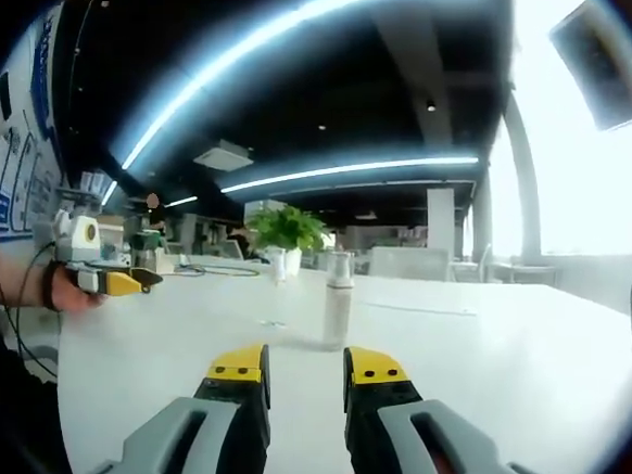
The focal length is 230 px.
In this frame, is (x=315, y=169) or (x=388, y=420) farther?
(x=315, y=169)

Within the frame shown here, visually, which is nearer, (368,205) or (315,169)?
(315,169)

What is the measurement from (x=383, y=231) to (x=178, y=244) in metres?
5.112

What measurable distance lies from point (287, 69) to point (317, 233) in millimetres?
2172

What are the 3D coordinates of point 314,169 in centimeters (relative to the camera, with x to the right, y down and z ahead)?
(-3.0, -132.6, 441.2)

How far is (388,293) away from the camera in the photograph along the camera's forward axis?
69.3 centimetres

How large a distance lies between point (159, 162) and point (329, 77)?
3821mm

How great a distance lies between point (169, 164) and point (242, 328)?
499.9 cm

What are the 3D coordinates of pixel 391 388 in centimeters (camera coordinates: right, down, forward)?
(2.8, 5.6, 6.8)

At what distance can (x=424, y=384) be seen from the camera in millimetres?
169

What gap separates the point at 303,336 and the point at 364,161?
409.0 centimetres

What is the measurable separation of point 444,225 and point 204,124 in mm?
5289

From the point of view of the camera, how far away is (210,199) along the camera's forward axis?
17.594ft

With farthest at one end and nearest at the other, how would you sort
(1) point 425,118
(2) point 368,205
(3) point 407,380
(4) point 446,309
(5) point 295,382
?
(2) point 368,205 → (1) point 425,118 → (4) point 446,309 → (5) point 295,382 → (3) point 407,380

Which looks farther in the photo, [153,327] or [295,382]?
[153,327]

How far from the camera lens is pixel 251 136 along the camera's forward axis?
336.8 cm

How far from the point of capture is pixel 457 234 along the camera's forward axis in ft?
15.696

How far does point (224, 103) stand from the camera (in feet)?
8.447

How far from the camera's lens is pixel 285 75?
2.161 metres

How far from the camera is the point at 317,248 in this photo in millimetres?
1037

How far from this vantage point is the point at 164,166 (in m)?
4.001

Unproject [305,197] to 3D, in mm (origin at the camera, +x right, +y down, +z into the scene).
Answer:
(-252, -962, 5622)

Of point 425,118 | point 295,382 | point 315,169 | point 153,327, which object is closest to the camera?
point 295,382
